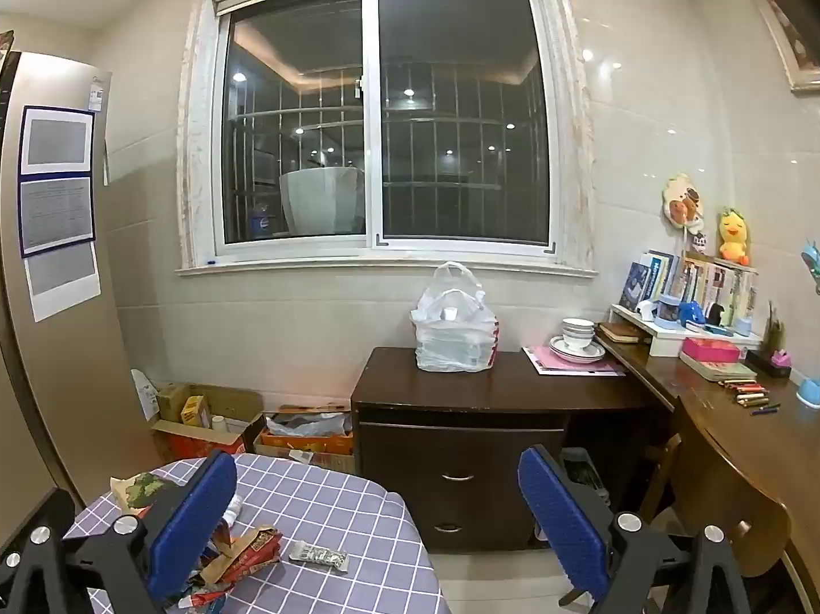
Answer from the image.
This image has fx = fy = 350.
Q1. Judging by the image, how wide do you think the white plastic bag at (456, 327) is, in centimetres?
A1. approximately 25.3 centimetres

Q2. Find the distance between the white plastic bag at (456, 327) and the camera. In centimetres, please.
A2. approximately 100.0 centimetres

